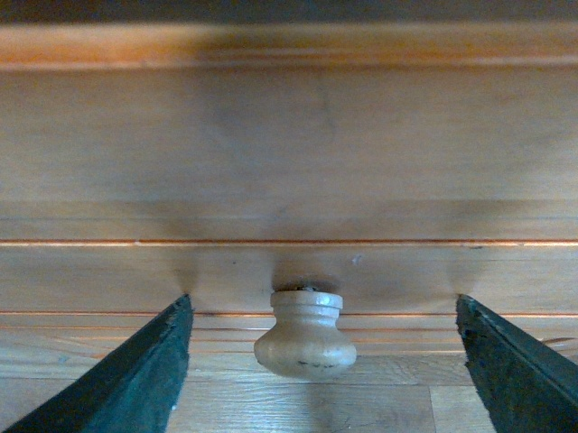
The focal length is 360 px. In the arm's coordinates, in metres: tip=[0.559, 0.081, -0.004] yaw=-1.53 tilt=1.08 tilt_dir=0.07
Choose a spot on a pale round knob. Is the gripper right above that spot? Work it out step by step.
Pale round knob: pixel (306, 333)
Spot straight below the gripper: (317, 301)
Offset right in the image ≈ -0.003 m
Offset up in the image ≈ -0.011 m
Image right, in the arm's axes = (cos(yaw), sin(yaw)) = (cos(-1.53), sin(-1.53)) = (0.041, -0.999)
Image up, in the arm's axes = (-sin(yaw), cos(yaw)) = (0.999, 0.041)
Move = offset right × image right + offset up × image up = -0.003 × (0.041, -0.999) + (-0.011) × (0.999, 0.041) = (-0.011, 0.003) m
Target = tip + move = (0.559, 0.081) + (-0.011, 0.003) = (0.548, 0.084) m
Length of the move = √((-0.011)² + 0.003²) = 0.011 m
Lined up (within 0.02 m)? 0.011 < 0.02, so yes
